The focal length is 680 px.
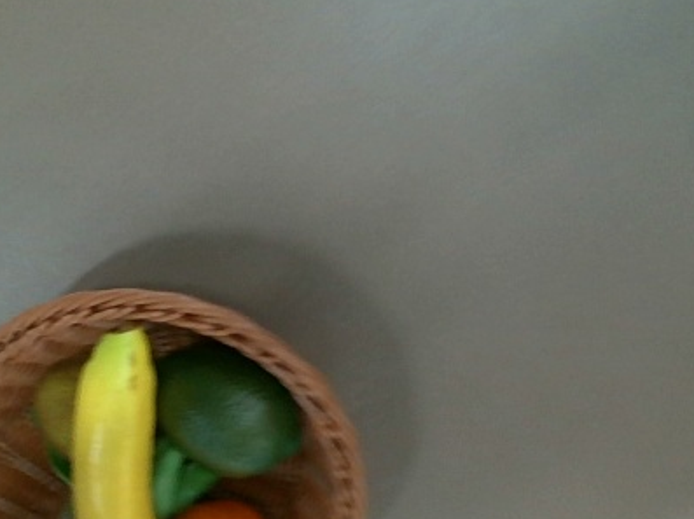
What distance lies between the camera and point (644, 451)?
1.420 feet

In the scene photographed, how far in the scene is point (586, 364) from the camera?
42.0cm

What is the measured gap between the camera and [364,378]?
0.420 m

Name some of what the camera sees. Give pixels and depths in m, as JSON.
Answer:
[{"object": "banana", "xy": [124, 491], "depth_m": 0.334}]

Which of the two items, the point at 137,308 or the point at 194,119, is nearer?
the point at 137,308

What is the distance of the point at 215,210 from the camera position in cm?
39.7

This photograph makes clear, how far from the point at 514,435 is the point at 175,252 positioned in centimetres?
24.2

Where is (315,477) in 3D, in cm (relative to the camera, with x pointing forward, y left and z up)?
(39.4, 1.9, -13.1)

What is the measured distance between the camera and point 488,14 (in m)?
0.378

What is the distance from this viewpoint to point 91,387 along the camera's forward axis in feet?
1.103

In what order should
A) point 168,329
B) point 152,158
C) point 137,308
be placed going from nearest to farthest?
point 137,308, point 168,329, point 152,158

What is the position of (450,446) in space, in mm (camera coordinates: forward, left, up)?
(431, -67, -121)

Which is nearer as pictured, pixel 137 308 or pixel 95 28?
pixel 137 308

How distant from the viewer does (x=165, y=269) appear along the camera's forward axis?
0.403 meters

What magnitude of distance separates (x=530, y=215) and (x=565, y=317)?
0.067 metres

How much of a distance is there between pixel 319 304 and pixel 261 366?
0.069 m

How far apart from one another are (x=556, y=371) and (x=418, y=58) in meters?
0.205

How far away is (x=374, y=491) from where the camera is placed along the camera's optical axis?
43.7 cm
